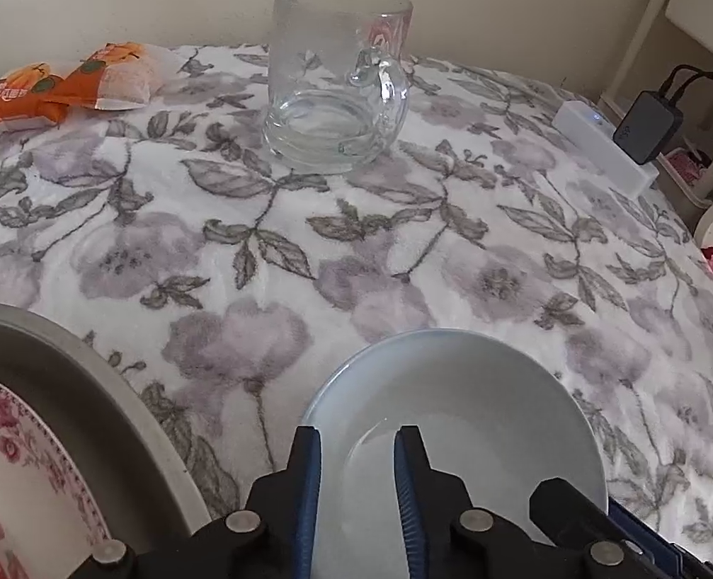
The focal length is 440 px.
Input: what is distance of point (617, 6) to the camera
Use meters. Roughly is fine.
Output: 0.40m
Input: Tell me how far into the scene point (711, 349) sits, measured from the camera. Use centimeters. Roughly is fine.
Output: 26cm
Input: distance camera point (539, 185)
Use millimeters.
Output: 318mm
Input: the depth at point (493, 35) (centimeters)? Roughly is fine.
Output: 45cm
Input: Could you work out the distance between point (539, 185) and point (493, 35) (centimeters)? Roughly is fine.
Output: 26cm
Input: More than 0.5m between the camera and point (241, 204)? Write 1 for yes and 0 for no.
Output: 0
